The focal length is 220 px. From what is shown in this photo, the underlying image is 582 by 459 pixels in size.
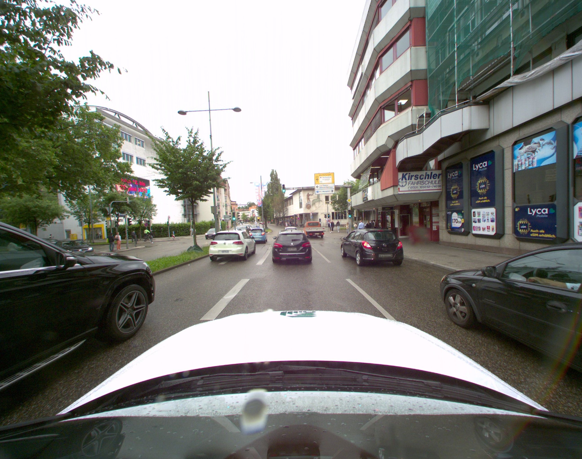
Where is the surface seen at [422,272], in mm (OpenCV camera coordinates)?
(4201, 1451, 7167)

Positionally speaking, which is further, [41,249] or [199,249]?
[199,249]

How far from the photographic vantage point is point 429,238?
15.9m

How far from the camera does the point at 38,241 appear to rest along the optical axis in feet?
7.41

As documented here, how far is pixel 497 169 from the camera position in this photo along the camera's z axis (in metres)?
9.01

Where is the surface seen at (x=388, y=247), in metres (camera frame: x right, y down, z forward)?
(3.46, 0.71, 8.11)

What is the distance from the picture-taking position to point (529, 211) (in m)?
7.80

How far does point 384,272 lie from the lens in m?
7.20

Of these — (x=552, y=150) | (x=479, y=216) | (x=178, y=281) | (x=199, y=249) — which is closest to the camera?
(x=178, y=281)

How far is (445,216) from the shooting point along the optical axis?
1282 cm

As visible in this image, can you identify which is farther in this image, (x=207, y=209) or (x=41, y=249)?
(x=207, y=209)

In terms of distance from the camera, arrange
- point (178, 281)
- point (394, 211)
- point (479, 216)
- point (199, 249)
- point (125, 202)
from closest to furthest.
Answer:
point (178, 281) < point (479, 216) < point (199, 249) < point (394, 211) < point (125, 202)

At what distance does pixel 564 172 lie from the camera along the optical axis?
6.74 meters

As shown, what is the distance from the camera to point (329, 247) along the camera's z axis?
1540cm

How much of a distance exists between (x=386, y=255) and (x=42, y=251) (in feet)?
27.3

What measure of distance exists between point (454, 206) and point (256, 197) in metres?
37.4

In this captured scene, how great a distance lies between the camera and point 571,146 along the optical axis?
6.47m

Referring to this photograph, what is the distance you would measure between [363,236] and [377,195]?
30.1 feet

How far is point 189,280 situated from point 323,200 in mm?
51326

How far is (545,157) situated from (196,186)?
14.2 m

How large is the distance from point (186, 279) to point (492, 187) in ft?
41.2

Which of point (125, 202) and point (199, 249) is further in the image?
point (125, 202)

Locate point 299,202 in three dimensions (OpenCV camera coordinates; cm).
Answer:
(128, -674, 5842)
